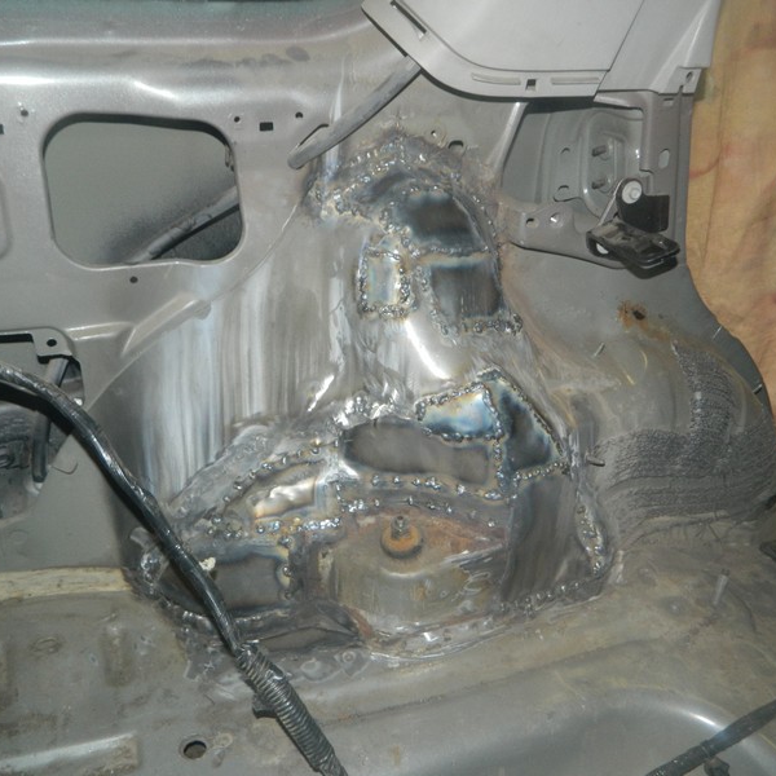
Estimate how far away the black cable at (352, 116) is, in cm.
93.0
